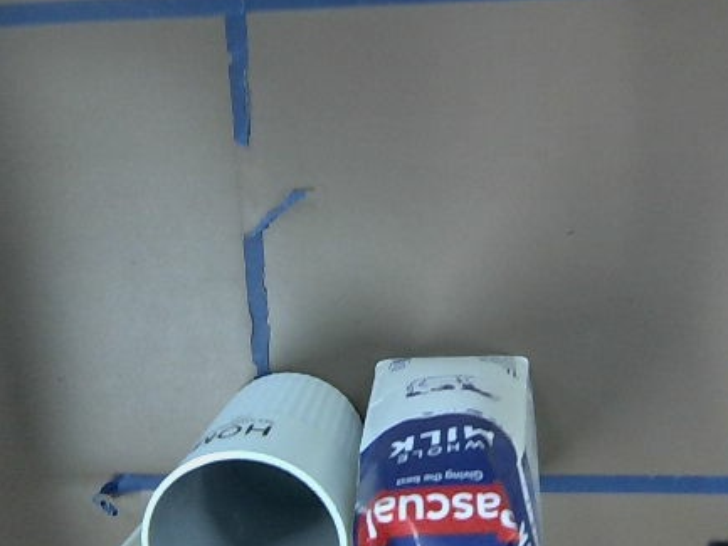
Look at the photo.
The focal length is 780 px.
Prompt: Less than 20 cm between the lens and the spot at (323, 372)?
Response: nope

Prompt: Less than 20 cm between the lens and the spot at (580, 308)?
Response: nope

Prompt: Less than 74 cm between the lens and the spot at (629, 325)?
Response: yep

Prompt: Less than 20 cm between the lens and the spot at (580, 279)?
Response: nope

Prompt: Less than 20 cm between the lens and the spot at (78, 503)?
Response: nope

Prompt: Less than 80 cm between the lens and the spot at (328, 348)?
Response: yep

